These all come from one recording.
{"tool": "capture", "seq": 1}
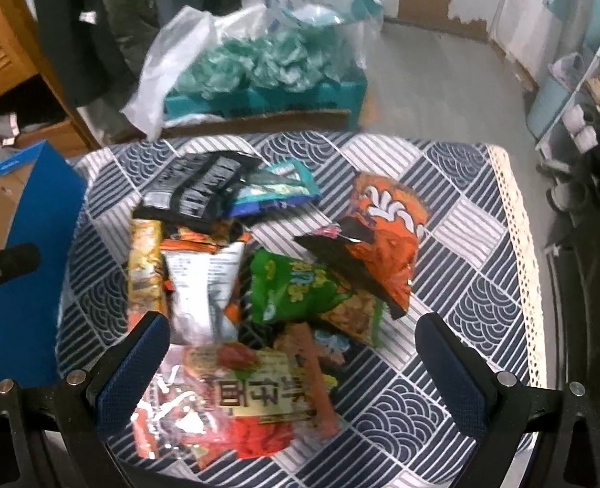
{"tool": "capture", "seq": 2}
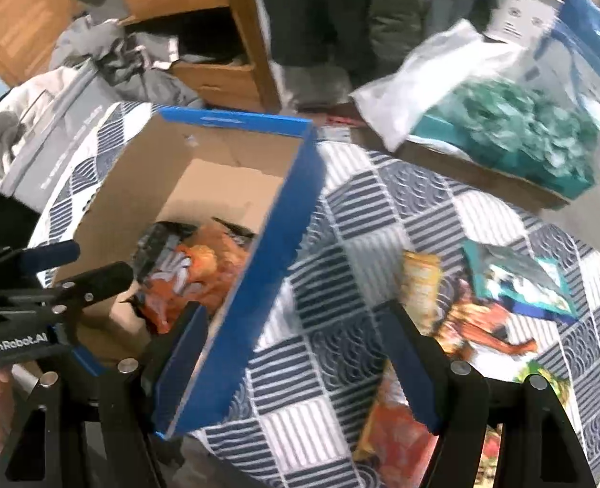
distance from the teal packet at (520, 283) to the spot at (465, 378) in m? 0.23
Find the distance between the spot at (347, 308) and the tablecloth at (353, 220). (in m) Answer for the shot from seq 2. 0.09
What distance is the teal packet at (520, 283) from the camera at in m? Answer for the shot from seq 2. 0.23
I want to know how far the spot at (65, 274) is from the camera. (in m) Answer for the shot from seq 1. 0.29
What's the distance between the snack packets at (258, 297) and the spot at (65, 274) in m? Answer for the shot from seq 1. 0.27
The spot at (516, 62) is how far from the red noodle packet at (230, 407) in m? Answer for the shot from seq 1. 1.79
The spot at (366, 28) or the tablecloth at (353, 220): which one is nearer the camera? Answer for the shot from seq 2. tablecloth at (353, 220)
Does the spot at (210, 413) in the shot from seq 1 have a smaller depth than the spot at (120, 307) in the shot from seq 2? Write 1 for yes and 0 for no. 1
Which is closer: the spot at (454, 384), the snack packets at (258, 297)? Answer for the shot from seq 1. spot at (454, 384)
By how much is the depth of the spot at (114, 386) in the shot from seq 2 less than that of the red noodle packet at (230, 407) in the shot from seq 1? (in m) 0.12
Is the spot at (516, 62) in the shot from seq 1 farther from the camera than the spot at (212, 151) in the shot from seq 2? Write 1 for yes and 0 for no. 1
